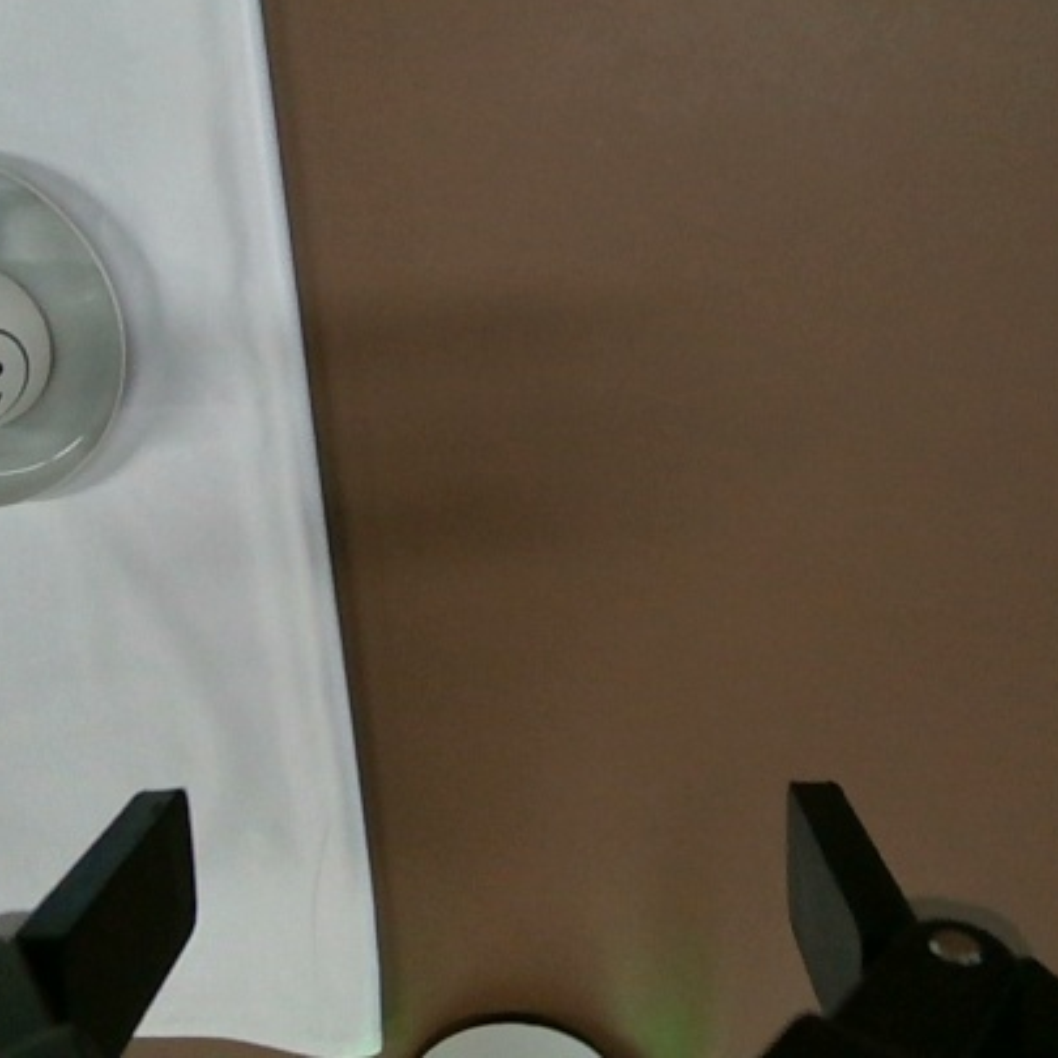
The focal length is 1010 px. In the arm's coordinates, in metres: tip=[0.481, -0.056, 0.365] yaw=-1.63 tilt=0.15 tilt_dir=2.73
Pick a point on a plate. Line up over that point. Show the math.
Plate: at (77, 327)
Going straight down, the gripper lands at: (566, 369)
Error right in the picture ≈ -0.252 m
Error up in the picture ≈ 0.023 m
Picture right, in the arm's axes = (cos(yaw), sin(yaw)) = (cos(-1.63), sin(-1.63)) = (-0.059, -0.998)
Picture up, in the arm's axes = (-sin(yaw), cos(yaw)) = (0.998, -0.059)
Move = error right · picture right + error up · picture up = -0.252 · (-0.059, -0.998) + 0.023 · (0.998, -0.059) = (0.038, 0.250) m
Goal = tip + move = (0.481, -0.056) + (0.038, 0.250) = (0.519, 0.194) m
Distance to move = √(0.038² + 0.250²) = 0.253 m
Lined up before the move (within 0.02 m)? 0.253 ≥ 0.02, so no
